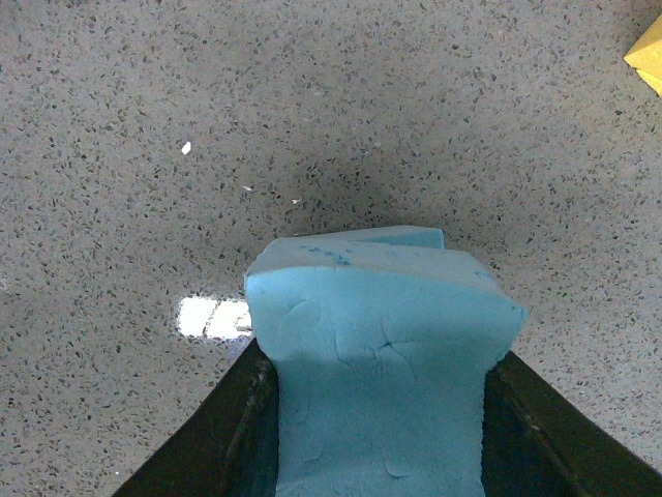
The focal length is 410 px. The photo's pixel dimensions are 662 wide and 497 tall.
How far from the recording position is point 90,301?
0.20 metres

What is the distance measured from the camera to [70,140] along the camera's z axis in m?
0.19

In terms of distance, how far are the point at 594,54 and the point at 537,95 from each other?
0.04m

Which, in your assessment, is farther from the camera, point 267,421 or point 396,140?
point 396,140

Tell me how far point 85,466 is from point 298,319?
0.630ft

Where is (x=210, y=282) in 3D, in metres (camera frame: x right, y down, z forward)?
(-0.058, 0.013, 0.201)

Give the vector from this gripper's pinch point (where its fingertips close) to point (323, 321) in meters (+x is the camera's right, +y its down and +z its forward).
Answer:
(-0.012, -0.006, -0.022)

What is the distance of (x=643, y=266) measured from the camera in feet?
0.71

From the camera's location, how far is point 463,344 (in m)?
0.08

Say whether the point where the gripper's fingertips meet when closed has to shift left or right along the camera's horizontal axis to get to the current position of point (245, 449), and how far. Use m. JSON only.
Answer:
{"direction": "left", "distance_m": 0.023}

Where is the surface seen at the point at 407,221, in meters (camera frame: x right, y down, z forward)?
(0.038, -0.017, 0.206)

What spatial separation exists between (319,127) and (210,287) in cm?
9.4

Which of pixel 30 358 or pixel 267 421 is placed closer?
pixel 267 421

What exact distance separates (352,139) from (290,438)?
15.2 centimetres

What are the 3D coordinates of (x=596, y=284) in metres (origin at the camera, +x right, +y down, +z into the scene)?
(0.140, 0.016, 0.215)

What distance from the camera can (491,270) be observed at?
21.0 cm

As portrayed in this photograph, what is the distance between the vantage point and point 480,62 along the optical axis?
20.3 centimetres

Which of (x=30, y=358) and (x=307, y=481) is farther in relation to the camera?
(x=30, y=358)

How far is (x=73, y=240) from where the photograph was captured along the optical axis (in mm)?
194

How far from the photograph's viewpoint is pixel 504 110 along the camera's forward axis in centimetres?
20.5

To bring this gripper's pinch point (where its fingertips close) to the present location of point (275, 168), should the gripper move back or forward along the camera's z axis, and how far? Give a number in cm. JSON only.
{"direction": "forward", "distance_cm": 9.8}

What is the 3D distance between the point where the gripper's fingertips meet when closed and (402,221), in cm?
11.3

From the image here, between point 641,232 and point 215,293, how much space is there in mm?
222

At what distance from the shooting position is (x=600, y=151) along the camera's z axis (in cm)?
21.0

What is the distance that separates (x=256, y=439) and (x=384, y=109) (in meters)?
0.17
